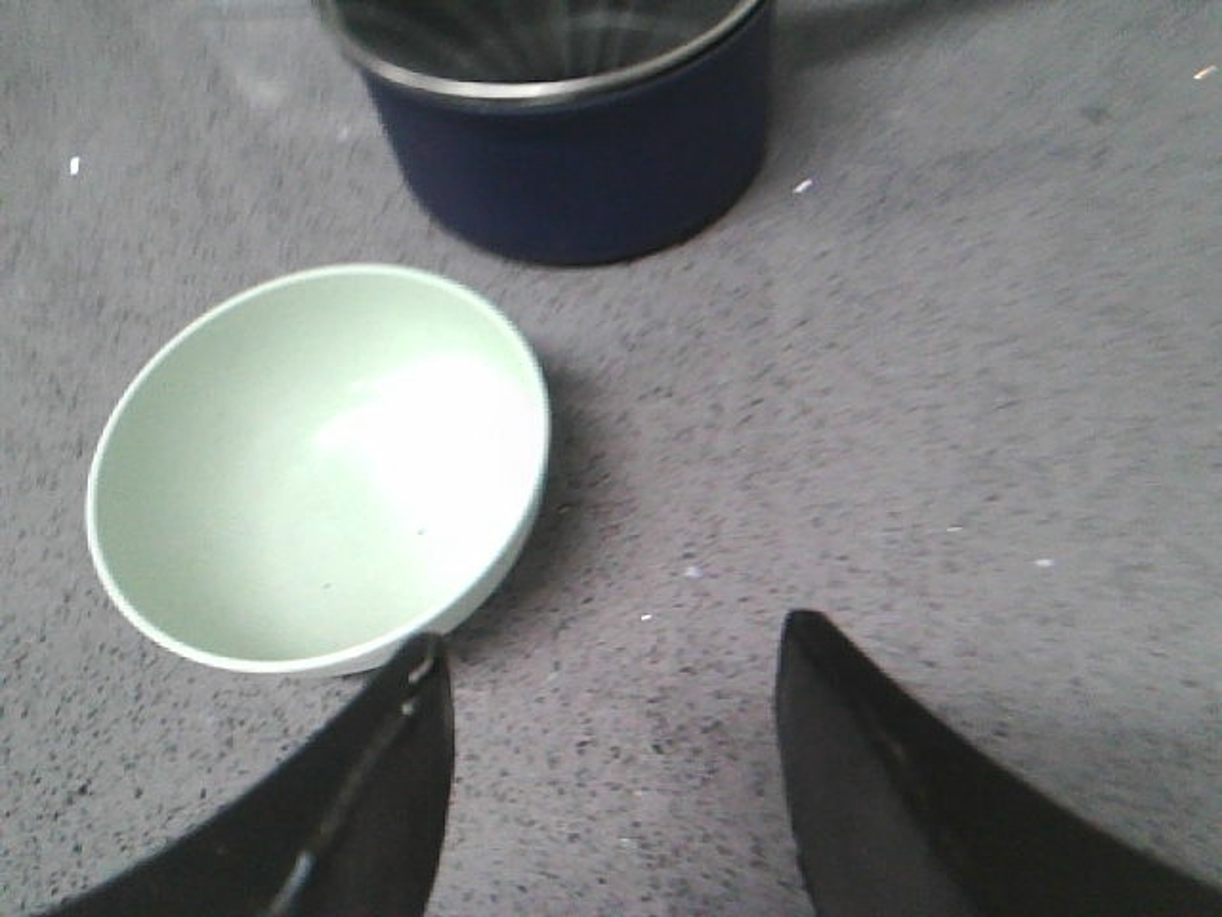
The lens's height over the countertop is 28.3 cm.
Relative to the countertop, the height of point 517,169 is 5.5 cm.
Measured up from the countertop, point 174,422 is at 3.7 cm.
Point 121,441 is 4.8 cm above the countertop.
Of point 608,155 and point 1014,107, point 1014,107 is lower.
